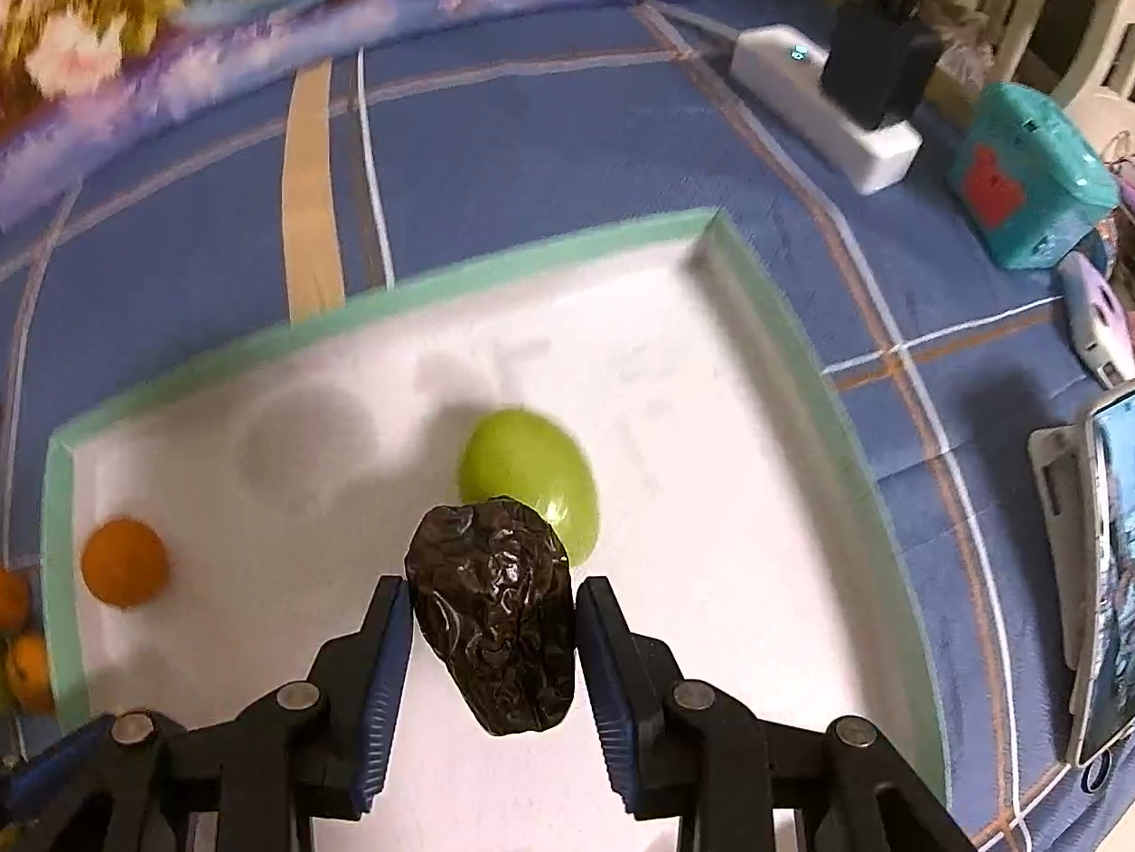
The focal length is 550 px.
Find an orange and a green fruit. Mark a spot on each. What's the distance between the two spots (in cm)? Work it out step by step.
Orange: at (126, 561), depth ≈ 16.1 cm
Green fruit: at (518, 454), depth ≈ 14.6 cm
Gap across the image ≈ 14.0 cm
Depth gap = 16.1 - 14.6 = 1.5 cm
Straight-line distance = sqrt(gap across the image^2 + depth gap^2) = sqrt(14.0^2 + 1.5^2) = 14.1 cm
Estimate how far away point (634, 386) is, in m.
0.186
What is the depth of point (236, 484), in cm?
19.2
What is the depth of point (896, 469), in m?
0.164
